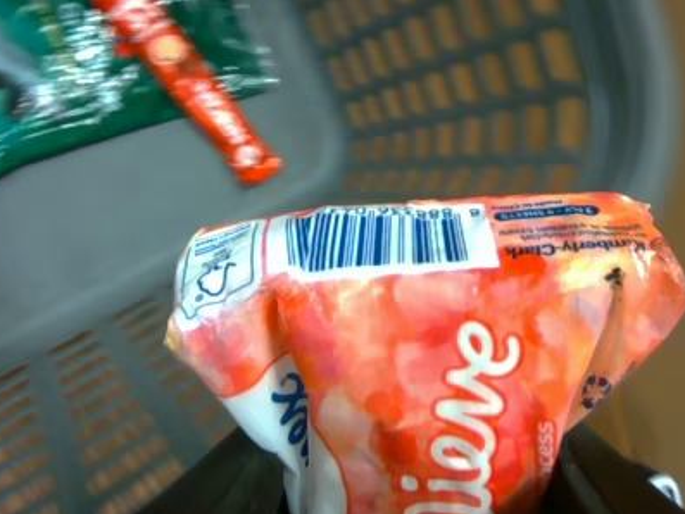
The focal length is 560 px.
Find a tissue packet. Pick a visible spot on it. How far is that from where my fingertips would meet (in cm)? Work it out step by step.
Where the fingertips would meet: pixel (411, 425), depth ≈ 9.5 cm
Tissue packet: pixel (409, 335), depth ≈ 6.6 cm
Forward = object depth - fingertip depth = 6.6 - 9.5 = -2.9 cm
Right of the fingertips ≈ 0.0 cm
Down from the fingertips ≈ -2.1 cm
Total distance = sqrt(forward^2 + right^2 + down^2) = sqrt((-2.9)^2 + 0.0^2 + (-2.1)^2) = 3.6 cm
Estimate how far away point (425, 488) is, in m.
0.07
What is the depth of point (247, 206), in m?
0.39
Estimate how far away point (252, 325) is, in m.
0.07
